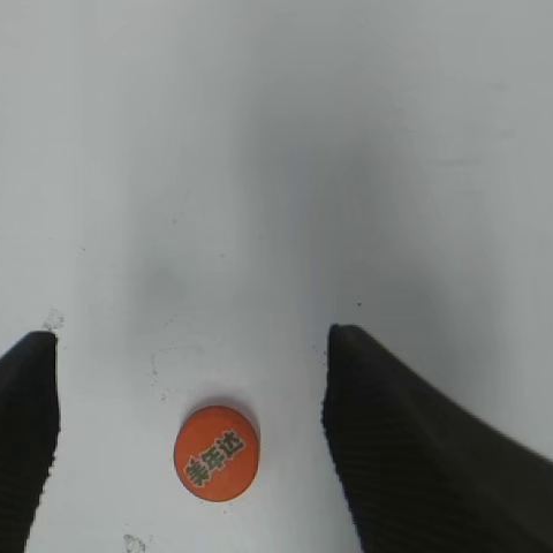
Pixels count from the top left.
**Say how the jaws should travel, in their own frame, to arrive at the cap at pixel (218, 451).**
8 millimetres to the right, 53 millimetres down, 33 millimetres forward.

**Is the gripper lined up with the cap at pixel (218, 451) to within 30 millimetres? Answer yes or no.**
No.

